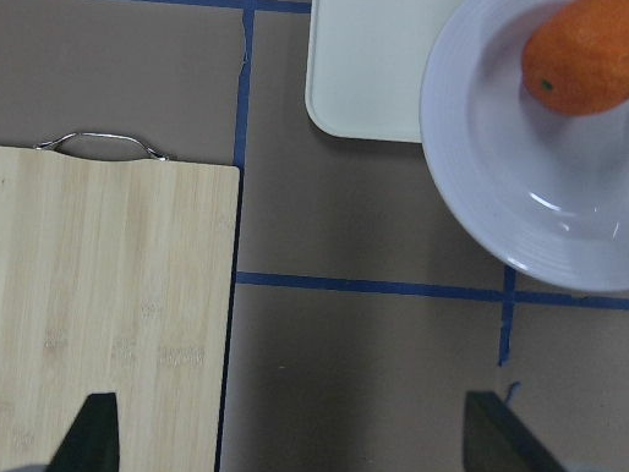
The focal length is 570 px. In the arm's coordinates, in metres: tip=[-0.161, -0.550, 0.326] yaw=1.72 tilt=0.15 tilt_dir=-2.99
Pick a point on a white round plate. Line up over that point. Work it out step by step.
White round plate: at (534, 177)
Going straight down, the gripper lands at: (257, 285)
Error right in the picture ≈ 0.193 m
Error up in the picture ≈ 0.084 m
Picture right, in the arm's axes = (cos(yaw), sin(yaw)) = (cos(1.72), sin(1.72)) = (-0.149, 0.989)
Picture up, in the arm's axes = (-sin(yaw), cos(yaw)) = (-0.989, -0.149)
Move = error right * picture right + error up * picture up = 0.193 * (-0.149, 0.989) + 0.084 * (-0.989, -0.149) = (-0.112, 0.178) m
Goal = tip + move = (-0.161, -0.550) + (-0.112, 0.178) = (-0.273, -0.372) m
Distance to move = sqrt((-0.112)^2 + 0.178^2) = 0.210 m
Lined up before moving (within 0.02 m)? 0.210 >= 0.02, so no
